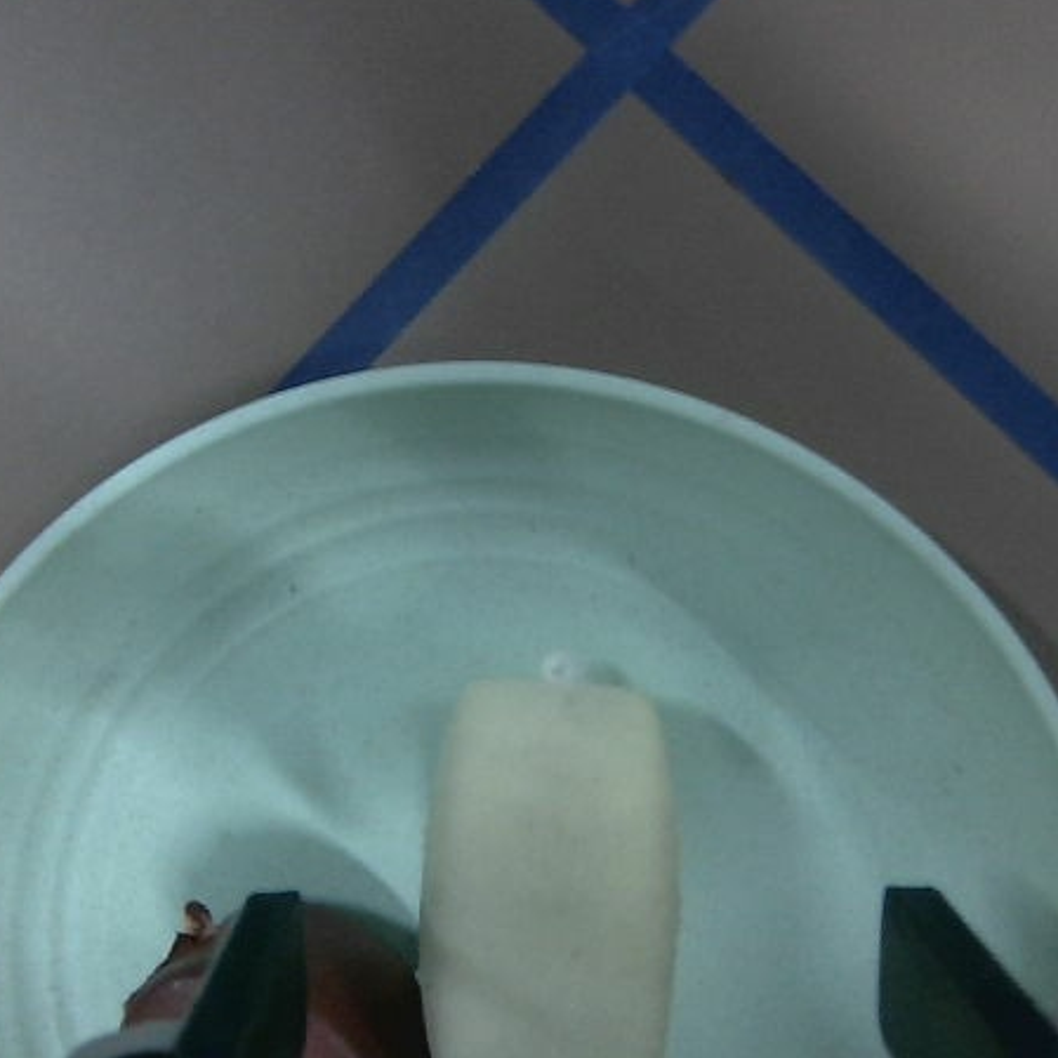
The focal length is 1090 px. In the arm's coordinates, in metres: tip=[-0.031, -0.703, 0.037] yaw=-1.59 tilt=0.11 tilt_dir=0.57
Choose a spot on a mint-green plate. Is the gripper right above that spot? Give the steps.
Mint-green plate: pixel (194, 703)
Going straight down, the gripper lands at: (585, 927)
Error right in the image ≈ -0.067 m
Error up in the image ≈ 0.030 m
Image right, in the arm's axes = (cos(yaw), sin(yaw)) = (cos(-1.59), sin(-1.59)) = (-0.019, -1.000)
Image up, in the arm's axes = (-sin(yaw), cos(yaw)) = (1.000, -0.019)
Move = error right × image right + error up × image up = -0.067 × (-0.019, -1.000) + 0.030 × (1.000, -0.019) = (0.031, 0.066) m
Target = tip + move = (-0.031, -0.703) + (0.031, 0.066) = (0.000, -0.637) m
Distance to move = √(0.031² + 0.066²) = 0.073 m
Lined up (within 0.02 m)? 0.073 ≥ 0.02, so no
